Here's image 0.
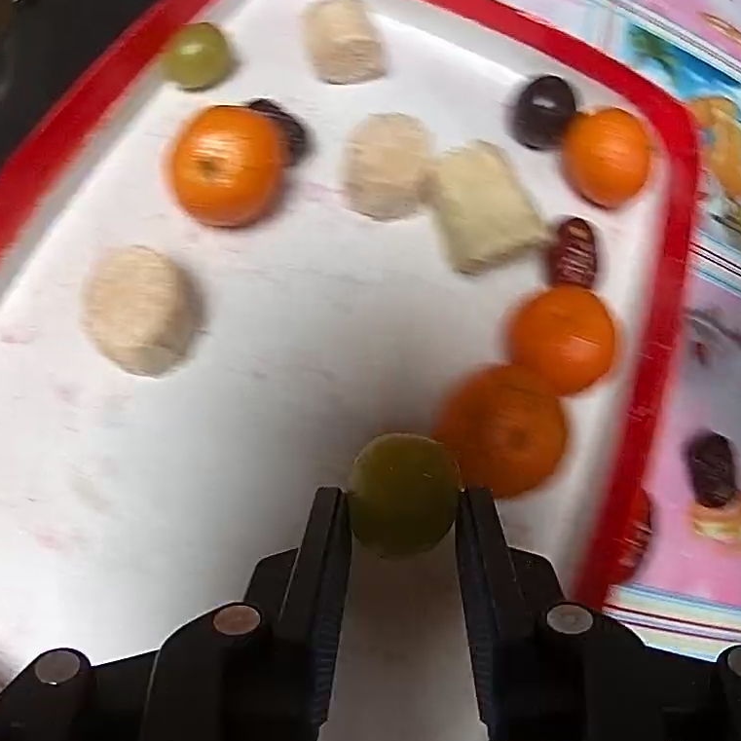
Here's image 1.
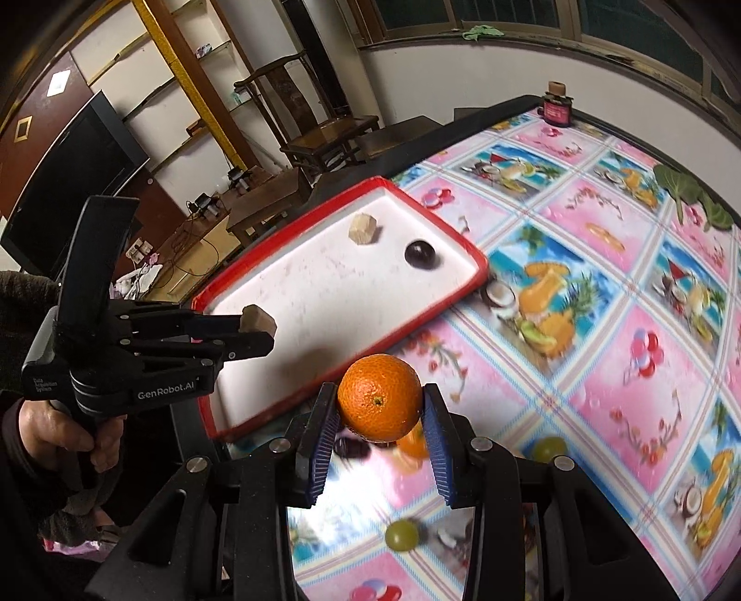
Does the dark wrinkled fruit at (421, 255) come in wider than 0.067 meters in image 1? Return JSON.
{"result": false}
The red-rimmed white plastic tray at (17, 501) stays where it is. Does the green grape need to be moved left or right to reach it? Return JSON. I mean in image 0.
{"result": "left"}
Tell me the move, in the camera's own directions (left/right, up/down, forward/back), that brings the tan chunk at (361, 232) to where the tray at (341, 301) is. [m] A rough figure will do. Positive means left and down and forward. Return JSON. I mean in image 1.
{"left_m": 0.02, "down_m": 0.08, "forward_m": -0.01}
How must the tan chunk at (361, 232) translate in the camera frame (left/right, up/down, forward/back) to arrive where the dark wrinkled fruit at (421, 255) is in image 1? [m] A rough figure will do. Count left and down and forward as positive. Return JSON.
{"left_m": -0.06, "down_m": 0.03, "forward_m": -0.04}
